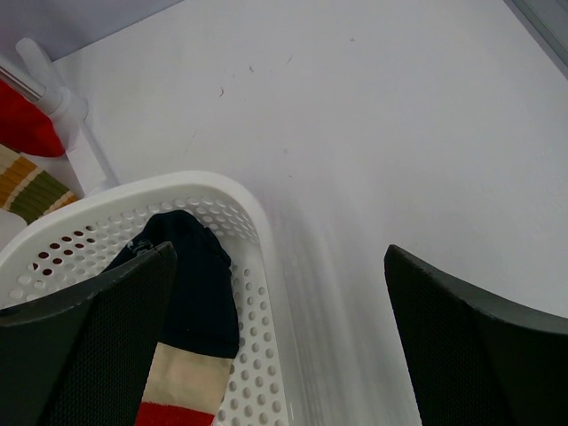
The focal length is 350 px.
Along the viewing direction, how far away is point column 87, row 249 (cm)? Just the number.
29.0
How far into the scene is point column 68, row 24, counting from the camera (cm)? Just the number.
51.0
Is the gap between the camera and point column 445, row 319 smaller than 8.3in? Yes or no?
Yes
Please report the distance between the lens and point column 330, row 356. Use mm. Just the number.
247
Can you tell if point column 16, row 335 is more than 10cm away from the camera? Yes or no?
No
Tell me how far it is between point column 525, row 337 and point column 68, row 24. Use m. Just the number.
0.651
